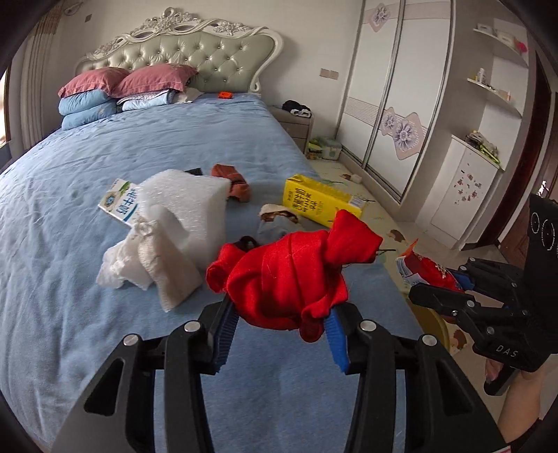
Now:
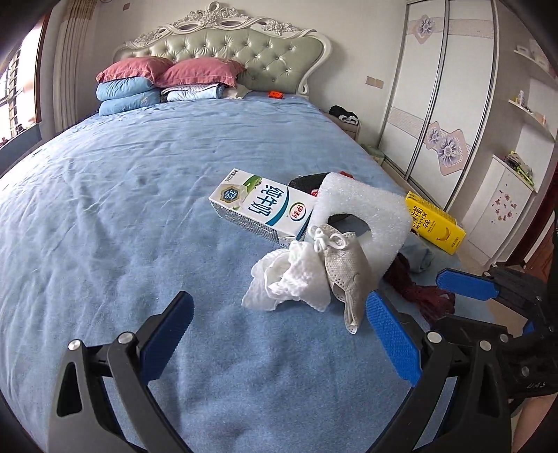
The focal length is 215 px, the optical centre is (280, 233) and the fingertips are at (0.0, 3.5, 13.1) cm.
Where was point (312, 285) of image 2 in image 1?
[129, 266]
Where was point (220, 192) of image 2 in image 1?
[105, 199]
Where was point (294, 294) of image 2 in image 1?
[117, 272]
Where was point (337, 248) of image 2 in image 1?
[143, 235]
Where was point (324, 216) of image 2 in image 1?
[143, 209]
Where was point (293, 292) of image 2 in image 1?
[116, 271]
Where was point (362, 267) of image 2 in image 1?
[165, 250]
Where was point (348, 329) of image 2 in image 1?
[164, 307]
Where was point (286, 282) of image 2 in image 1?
[116, 264]
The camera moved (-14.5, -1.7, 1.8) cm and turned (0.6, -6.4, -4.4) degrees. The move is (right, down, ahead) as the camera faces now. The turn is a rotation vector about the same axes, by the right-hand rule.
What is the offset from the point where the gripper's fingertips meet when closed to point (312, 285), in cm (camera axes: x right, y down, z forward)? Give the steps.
Same point in image 1: (129, 266)
Lens distortion: too large to triangulate
Depth ~ 15.6 cm
Right of the camera = (x - centre x) * depth / focal length = (312 - 280) * 15.6 / 215 = 2.3 cm
Down from the camera = (y - centre y) * depth / focal length = (285 - 233) * 15.6 / 215 = 3.8 cm
Offset = (right, down, depth) - fingertips = (2.3, 3.8, 15.6) - (0.0, 3.5, 13.1) = (2.3, 0.3, 2.5) cm
If I closed now, would that point be between the fingertips? no
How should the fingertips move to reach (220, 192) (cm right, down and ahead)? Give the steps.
Same point in image 1: (105, 199)
Lens distortion: too large to triangulate
Depth ~ 23.0 cm
Right of the camera ~ -6.7 cm
Down from the camera ~ -4.6 cm
Offset = (right, down, depth) - fingertips = (-6.7, -4.6, 23.0) - (0.0, 3.5, 13.1) = (-6.7, -8.1, 9.9) cm
If I closed now, would that point be between the fingertips? no
